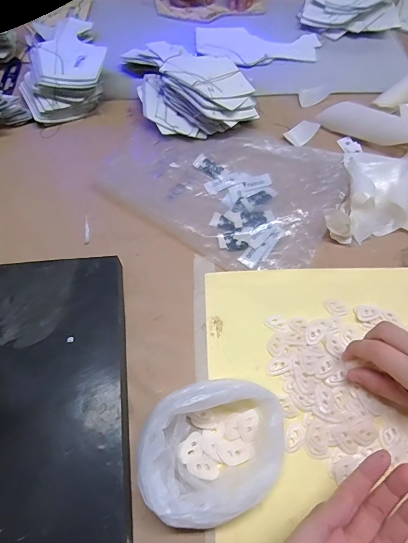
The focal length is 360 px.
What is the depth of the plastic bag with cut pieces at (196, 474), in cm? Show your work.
Edges: (209, 380), (209, 529)
Real size ≈ 11.9 cm
Apparent size = 529 − 380 = 149 px
Depth = focal length × real size ÷ apparent size = 360 × 11.9 ÷ 149 = 28.8 cm
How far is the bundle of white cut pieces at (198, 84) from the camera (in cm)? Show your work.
Edges: (137, 90), (254, 90)
Real size ≈ 16.8 cm
Apparent size = 254 − 137 = 117 px
Depth = focal length × real size ÷ apparent size = 360 × 16.8 ÷ 117 = 51.7 cm
